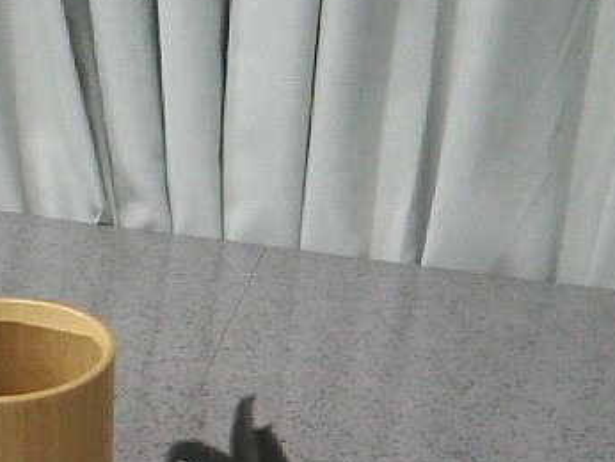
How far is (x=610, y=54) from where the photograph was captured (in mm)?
739

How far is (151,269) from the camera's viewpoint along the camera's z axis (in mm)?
721

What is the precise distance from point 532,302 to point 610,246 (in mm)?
91

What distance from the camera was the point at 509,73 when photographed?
73.3cm

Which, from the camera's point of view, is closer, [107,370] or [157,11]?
[107,370]

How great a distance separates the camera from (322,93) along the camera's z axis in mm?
749

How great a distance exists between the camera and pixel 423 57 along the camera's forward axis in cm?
74.6

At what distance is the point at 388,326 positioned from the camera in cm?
66.4

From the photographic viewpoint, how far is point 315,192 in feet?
2.56

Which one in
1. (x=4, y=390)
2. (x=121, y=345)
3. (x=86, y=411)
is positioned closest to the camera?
(x=86, y=411)

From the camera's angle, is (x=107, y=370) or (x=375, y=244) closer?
(x=107, y=370)

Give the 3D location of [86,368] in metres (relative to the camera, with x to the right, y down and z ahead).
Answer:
(-0.086, 0.054, 0.332)

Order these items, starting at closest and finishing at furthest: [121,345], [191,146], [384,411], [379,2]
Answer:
[384,411] → [121,345] → [379,2] → [191,146]

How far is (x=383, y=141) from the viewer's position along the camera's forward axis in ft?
2.54

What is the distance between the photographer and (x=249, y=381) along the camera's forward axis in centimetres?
56.3

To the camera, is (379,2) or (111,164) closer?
(379,2)

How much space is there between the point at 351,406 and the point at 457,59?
32.8cm

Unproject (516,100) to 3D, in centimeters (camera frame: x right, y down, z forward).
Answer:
(16.8, -10.5, 74.3)

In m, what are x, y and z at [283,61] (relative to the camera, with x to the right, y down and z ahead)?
(-0.021, -0.142, 0.741)

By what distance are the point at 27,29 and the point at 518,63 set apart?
1.393 ft

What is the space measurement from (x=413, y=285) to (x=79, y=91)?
0.33 meters

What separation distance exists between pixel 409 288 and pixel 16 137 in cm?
39.3

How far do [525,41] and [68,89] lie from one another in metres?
0.38
